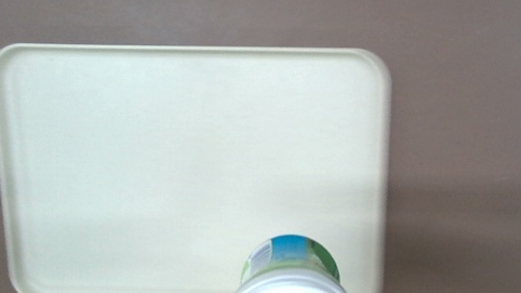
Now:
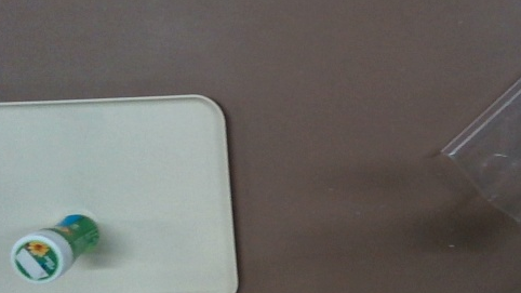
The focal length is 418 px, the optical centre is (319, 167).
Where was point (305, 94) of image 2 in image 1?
[484, 60]
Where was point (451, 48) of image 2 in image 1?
out of view
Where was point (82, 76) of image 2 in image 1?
[218, 19]
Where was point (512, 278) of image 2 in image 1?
out of view
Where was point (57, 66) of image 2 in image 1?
[190, 5]
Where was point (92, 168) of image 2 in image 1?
[216, 132]
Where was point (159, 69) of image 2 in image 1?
[312, 17]
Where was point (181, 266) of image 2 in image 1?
hidden
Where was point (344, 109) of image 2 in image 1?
out of view
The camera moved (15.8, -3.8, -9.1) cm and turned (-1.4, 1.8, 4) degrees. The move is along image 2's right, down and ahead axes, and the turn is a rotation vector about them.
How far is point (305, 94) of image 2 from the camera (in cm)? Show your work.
In image 1: (484, 60)
Lens distortion: small
Without the rotation = (484, 60) rotated by (1.4, -1.8, -4) degrees = (462, 40)
Disparity in x = 462 − 305 = 157 px
Pixels from centre = 462 − 319 = 143 px
Depth = (focal length × move right − pixels from centre × move ahead) ÷ disparity = (418 × 15.8 − 143 × (-9.1)) ÷ 157 = (6604.4 − (-1301.3)) ÷ 157 = 7905.7 ÷ 157 = 50.4 cm
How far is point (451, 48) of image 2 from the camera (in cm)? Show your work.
In image 1: out of view, so can't triangulate
Estimated depth ≈ 49.6 cm
